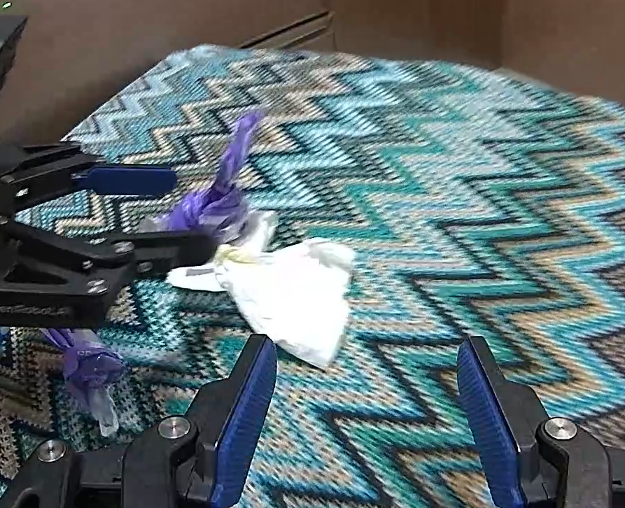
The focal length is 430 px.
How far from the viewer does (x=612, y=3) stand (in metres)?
0.69

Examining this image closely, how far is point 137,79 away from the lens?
49.1cm

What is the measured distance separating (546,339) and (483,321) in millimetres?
33

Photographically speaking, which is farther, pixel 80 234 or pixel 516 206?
pixel 80 234

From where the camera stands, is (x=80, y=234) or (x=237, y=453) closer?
(x=237, y=453)

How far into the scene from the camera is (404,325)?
20.8 cm

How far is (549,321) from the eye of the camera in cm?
18.8

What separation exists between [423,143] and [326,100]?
4.15 inches

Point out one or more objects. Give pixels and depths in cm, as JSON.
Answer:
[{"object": "white tissue", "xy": [297, 299], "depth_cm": 21.3}]

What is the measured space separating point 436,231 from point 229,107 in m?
0.24

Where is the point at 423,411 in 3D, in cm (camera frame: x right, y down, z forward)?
(4.7, 7.0, 17.7)

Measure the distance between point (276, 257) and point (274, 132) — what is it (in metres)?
0.15

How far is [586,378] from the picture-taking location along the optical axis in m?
0.16

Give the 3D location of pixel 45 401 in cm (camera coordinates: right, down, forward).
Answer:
(-16.5, 9.0, 21.5)

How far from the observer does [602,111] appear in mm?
275

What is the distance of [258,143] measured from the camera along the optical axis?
33.4 centimetres

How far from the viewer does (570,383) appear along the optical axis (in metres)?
0.17

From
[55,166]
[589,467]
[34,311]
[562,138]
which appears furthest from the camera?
[562,138]
